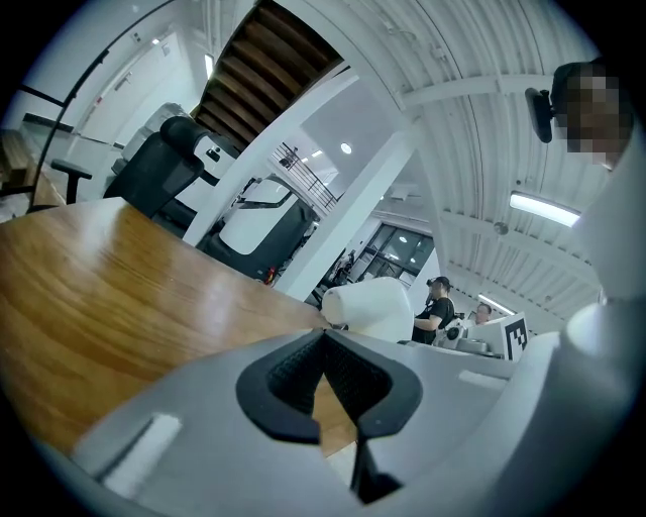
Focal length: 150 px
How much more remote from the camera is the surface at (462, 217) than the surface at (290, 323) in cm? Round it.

138

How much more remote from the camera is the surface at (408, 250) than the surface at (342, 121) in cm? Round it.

198

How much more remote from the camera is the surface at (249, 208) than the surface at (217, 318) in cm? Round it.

101

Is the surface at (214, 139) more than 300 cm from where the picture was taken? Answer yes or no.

No.

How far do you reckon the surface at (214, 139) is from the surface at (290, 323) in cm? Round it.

191

